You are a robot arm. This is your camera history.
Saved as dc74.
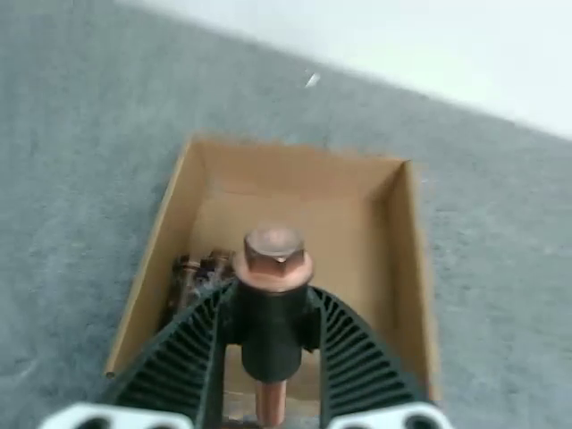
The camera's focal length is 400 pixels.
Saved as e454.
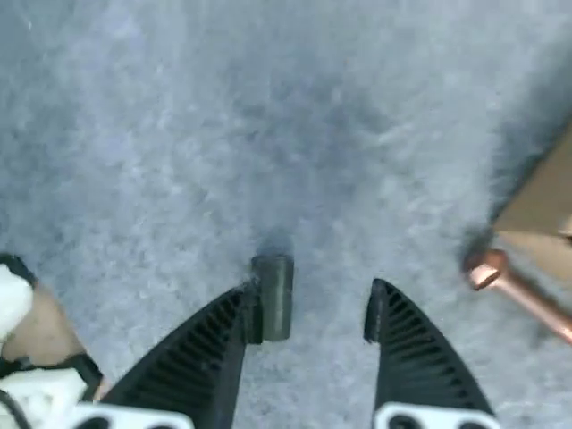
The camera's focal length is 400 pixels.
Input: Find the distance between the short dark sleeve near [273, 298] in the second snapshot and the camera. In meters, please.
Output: About 0.165 meters.
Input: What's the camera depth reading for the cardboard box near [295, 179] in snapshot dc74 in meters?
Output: About 0.301 meters.
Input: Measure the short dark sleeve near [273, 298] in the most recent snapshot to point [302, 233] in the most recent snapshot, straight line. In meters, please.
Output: About 0.031 meters.
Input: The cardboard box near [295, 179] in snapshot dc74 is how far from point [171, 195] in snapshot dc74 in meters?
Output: About 0.097 meters.
